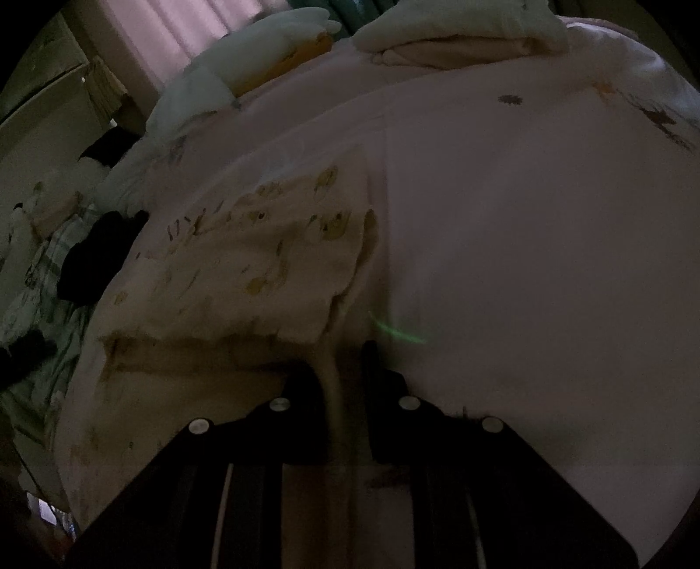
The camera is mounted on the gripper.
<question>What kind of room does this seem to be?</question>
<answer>It looks like a dimly lit bedroom with a curtained window.</answer>
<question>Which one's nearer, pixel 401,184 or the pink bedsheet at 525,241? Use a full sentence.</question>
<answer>From the camera's viewpoint, the closer of pixel 401,184 and the pink bedsheet at 525,241 is the pink bedsheet at 525,241.</answer>
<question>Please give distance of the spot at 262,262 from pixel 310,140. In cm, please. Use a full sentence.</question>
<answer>Pixel 310,140 lies at a distance from the spot at 262,262 of about 17.6 cm.</answer>
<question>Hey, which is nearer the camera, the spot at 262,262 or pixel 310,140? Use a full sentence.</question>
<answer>Weighing the spot at 262,262 against pixel 310,140 for camera distance, the nearer is the spot at 262,262.</answer>
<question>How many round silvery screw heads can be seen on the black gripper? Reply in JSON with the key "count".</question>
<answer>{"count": 4}</answer>
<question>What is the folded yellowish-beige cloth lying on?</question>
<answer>It is lying on a bed covered with a pale sheet.</answer>
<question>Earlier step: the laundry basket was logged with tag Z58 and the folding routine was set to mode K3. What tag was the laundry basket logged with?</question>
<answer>Tag Z58</answer>
